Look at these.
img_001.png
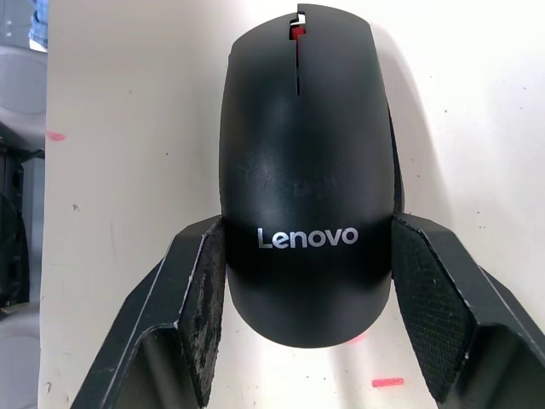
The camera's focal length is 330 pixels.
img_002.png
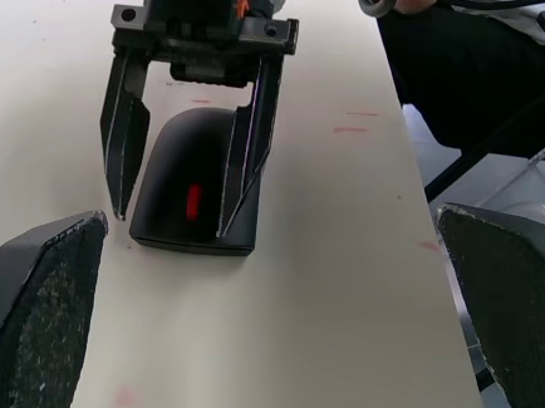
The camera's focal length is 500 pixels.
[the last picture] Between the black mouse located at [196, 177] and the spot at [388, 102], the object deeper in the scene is the spot at [388, 102].
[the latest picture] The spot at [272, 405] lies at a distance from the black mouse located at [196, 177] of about 115 mm.
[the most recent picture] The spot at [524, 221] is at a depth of 86 mm.
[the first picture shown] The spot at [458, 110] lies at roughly 133 mm from the camera.
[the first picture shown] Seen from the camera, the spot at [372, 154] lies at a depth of 94 mm.
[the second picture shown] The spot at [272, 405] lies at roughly 187 mm from the camera.
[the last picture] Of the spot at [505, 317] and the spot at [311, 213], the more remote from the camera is the spot at [311, 213].
